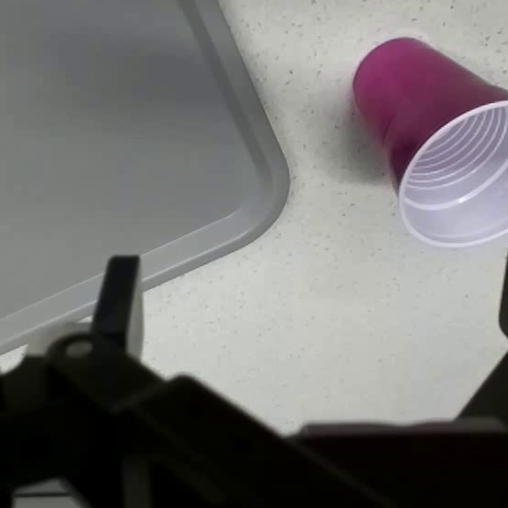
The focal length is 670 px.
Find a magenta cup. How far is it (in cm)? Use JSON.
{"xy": [474, 143], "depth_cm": 39.5}
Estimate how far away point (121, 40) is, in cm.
39.0
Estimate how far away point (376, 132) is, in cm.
39.7
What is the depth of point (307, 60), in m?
0.42
